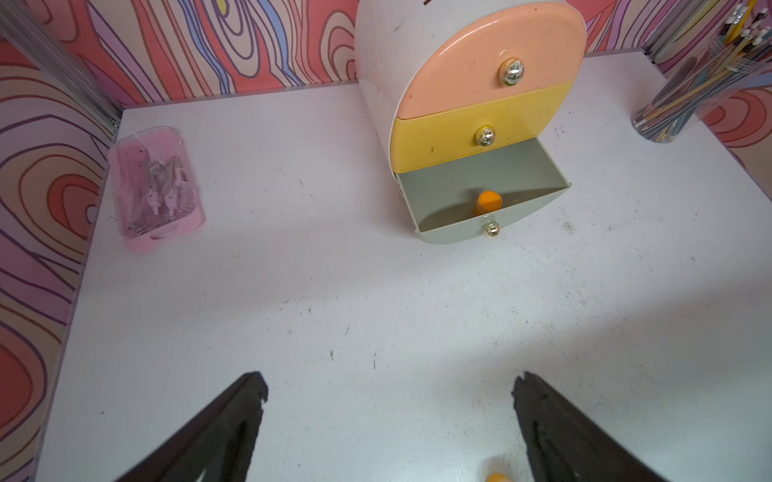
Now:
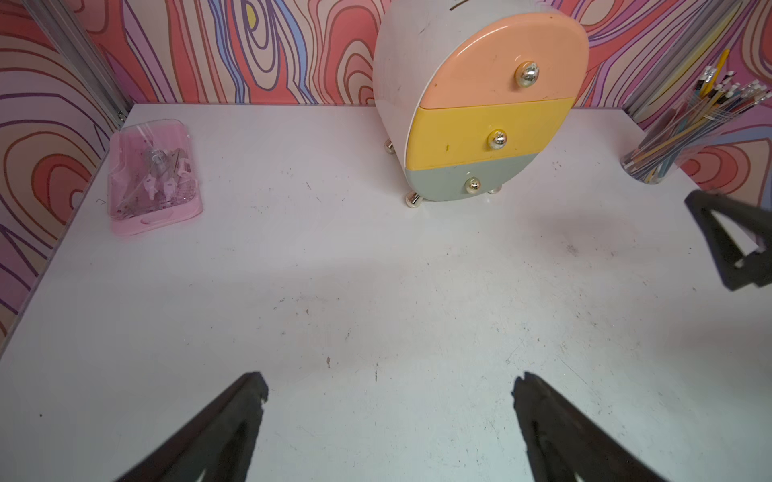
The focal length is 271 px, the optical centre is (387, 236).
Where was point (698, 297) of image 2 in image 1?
[695, 267]
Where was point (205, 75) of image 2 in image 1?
[186, 70]
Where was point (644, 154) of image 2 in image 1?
[657, 111]
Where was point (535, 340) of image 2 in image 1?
[523, 322]
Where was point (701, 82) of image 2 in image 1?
[728, 26]
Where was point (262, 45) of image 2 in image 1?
[237, 31]
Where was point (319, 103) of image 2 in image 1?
[305, 83]
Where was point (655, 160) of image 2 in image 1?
[669, 117]
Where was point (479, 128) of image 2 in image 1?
[465, 127]
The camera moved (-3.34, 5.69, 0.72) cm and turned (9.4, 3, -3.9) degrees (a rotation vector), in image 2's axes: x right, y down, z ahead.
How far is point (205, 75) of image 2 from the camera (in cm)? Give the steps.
Same point in image 1: (186, 70)
Lens distortion: small, but non-square pixels can throw off triangulation
Depth by eye ≈ 50.7 cm
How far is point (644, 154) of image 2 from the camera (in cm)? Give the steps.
Same point in image 1: (657, 111)
Lens distortion: small, but non-square pixels can throw off triangulation
Depth by eye ≈ 53.7 cm
